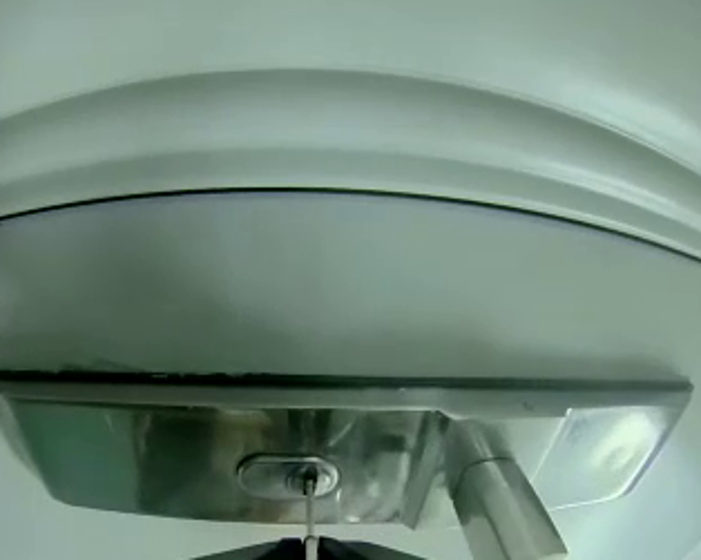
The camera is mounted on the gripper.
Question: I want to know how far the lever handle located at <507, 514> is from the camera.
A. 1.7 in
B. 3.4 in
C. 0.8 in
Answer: B

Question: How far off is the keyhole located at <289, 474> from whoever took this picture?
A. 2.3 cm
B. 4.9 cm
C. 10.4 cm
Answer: C

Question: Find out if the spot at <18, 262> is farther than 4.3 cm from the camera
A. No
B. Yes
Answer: B

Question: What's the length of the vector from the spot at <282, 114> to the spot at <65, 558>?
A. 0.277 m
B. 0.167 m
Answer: A

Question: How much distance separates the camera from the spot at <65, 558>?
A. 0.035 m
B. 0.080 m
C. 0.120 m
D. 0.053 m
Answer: C

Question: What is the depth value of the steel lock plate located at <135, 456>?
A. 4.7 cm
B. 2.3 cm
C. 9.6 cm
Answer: C

